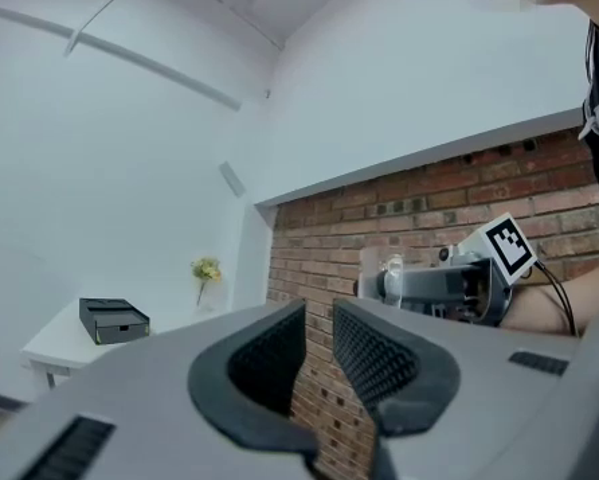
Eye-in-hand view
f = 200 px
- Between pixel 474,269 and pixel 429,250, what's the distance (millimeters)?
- 470 millimeters.
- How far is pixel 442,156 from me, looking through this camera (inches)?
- 18.8 inches.
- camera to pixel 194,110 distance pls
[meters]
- 1.071 meters.
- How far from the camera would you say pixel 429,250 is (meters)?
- 0.566 meters.
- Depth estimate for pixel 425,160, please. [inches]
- 20.3 inches.
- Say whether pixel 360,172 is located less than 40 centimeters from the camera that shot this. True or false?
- False.
